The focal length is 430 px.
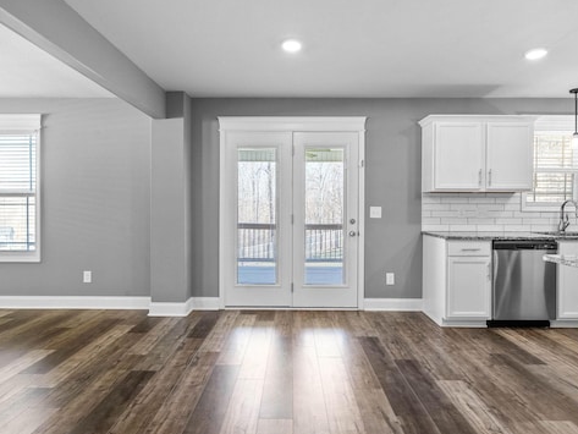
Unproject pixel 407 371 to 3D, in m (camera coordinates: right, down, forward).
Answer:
(0.85, 1.10, 3.13)

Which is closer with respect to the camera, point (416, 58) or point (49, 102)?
point (416, 58)

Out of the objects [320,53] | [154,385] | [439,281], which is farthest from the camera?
[439,281]

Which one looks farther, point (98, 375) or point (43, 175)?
point (43, 175)

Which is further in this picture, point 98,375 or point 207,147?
point 207,147

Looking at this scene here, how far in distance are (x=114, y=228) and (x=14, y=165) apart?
1.42 meters

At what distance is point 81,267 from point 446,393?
4.15m

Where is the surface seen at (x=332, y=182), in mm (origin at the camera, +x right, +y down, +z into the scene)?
(500, -391, 4893)

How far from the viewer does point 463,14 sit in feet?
9.09

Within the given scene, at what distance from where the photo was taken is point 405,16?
2811 millimetres

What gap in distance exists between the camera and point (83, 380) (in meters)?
2.97

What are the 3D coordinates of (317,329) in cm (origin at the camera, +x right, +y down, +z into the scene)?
(27, 108, 418)

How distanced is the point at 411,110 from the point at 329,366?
3074 mm

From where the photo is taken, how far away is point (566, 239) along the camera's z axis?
4.21 m

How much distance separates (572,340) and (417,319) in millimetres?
1376

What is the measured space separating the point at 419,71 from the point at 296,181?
1732 mm

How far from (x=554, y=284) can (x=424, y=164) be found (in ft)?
5.73

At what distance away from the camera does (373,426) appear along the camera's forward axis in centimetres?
235

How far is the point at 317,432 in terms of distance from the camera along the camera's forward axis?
229cm

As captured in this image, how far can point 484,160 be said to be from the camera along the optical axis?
4469mm

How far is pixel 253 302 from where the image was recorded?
4962 mm

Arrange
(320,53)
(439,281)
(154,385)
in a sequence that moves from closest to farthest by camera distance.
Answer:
1. (154,385)
2. (320,53)
3. (439,281)

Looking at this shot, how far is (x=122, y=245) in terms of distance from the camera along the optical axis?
5034 mm
